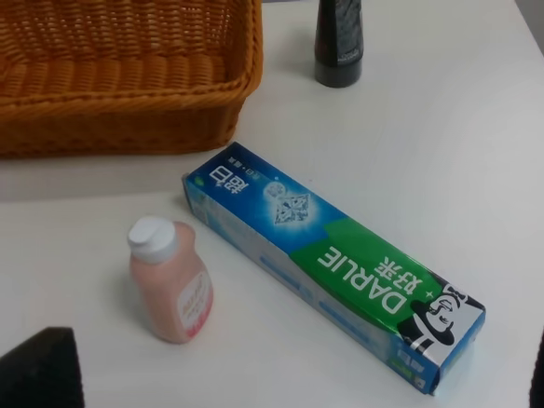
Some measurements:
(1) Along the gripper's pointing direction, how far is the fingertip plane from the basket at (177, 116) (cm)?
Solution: 34.5
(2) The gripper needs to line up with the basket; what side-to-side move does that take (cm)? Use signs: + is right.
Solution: -9.7
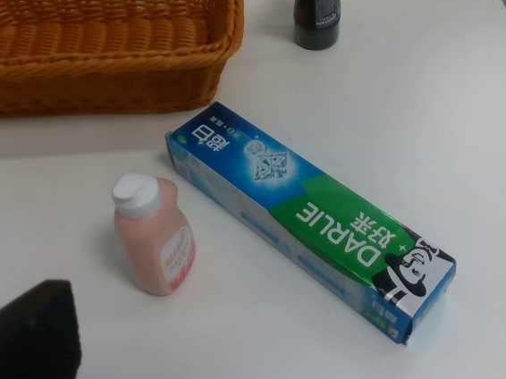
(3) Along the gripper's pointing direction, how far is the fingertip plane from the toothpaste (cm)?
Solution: 25.1
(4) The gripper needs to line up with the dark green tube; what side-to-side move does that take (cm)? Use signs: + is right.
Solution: +2.9
